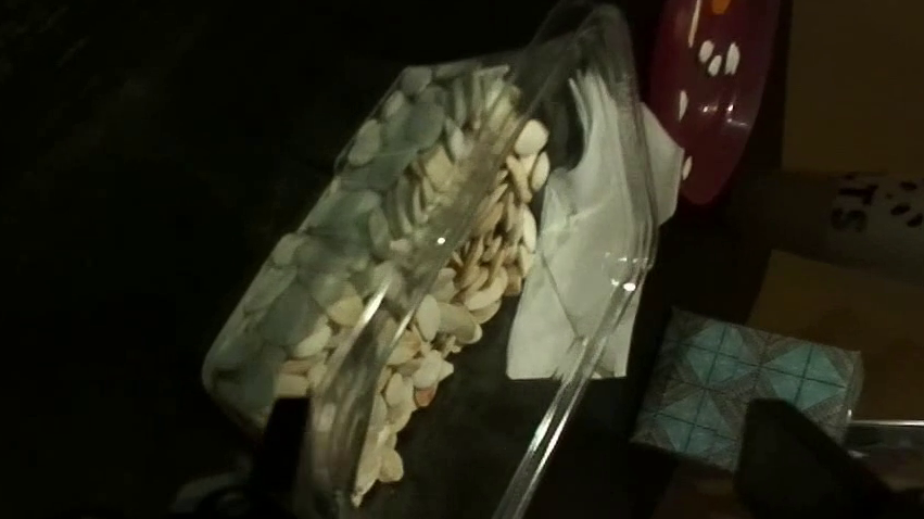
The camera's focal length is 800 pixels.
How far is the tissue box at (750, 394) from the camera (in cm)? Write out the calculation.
Physical size ≈ 9.8 cm
Opposite edges: (733, 468), (765, 332)
Size in pixels = sqrt((765 - 733)^2 + (468 - 332)^2) = 140 px
Depth = focal length * physical size / size in pixels = 800 * 9.8 / 140 = 56.0 cm
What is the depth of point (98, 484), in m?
0.21
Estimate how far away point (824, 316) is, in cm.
79.8
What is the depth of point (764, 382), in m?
0.55
